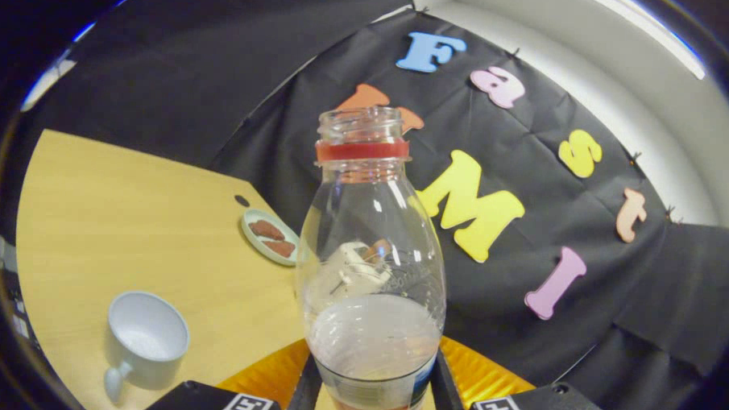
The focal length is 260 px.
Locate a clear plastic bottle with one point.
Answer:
(372, 260)

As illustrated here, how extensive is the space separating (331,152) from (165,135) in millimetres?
1006

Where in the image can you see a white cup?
(144, 341)

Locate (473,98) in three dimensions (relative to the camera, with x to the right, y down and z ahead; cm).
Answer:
(42.8, -51.1, 93.1)

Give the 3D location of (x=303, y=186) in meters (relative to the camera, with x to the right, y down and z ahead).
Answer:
(-0.216, -0.079, 0.918)

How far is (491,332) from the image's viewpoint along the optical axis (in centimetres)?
69.0

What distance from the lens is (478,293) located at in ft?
2.391

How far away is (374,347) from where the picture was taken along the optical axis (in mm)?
85

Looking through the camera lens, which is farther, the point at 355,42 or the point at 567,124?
the point at 355,42

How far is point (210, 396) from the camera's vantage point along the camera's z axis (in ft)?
0.181

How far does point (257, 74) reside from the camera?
88.0 centimetres

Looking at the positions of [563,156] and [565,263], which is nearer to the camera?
[565,263]

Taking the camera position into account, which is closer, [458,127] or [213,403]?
[213,403]

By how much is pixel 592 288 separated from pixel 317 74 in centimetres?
151.0

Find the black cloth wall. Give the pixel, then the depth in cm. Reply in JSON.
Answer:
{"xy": [577, 325], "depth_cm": 62.6}

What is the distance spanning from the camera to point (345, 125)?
0.089 metres

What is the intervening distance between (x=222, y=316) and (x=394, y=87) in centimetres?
107.2

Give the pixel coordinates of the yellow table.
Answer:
(119, 220)

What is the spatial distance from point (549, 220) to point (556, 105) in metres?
0.644

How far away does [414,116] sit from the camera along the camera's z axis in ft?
3.109

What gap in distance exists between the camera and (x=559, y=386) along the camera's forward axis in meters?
0.052
